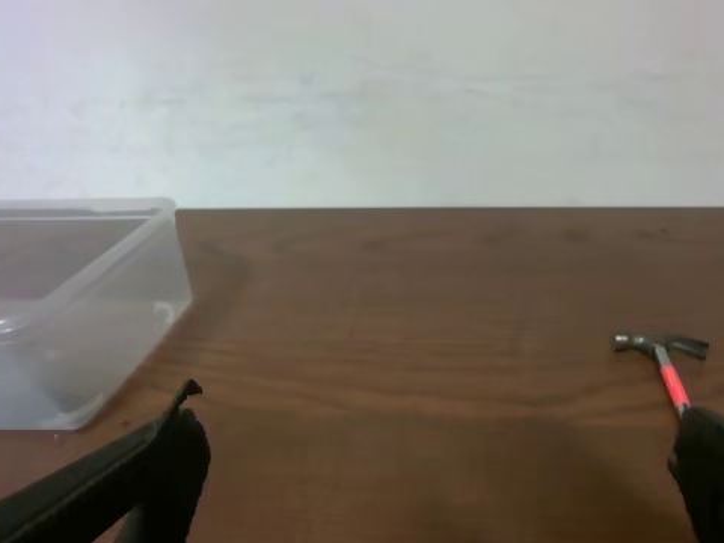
How much more must the gripper move forward for its fingers to be level with the container at [76, 293]? I need it in inches. Round it. Just the number.

8

Estimate how far the container at [76, 293] sits to the left or right of the gripper tips. I need it in inches. Round it. Just the number. Count right as positive.

-9

In the left-right direction, how far is the hammer from the fingers? I need it in inches. Round it. Just the number. Use signs: + is right.

6

By how much should the gripper move forward to bring its tips level with the hammer? I need it in inches. Round it. Just the number.

9

